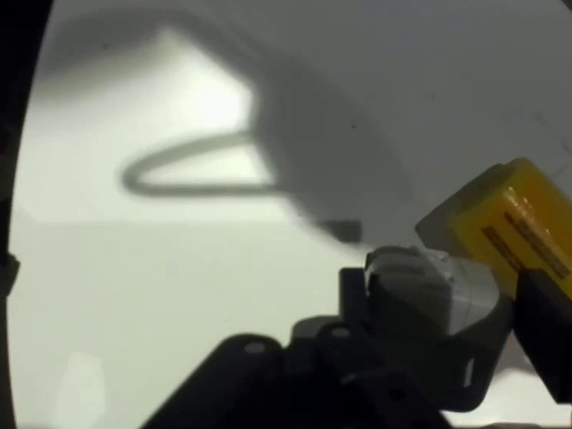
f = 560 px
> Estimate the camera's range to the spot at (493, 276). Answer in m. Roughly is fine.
0.16 m
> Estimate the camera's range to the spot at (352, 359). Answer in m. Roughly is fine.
0.11 m
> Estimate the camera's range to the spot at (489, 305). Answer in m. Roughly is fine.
0.15 m
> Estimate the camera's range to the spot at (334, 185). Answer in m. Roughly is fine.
0.23 m
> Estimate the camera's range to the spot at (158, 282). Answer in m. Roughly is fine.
0.25 m
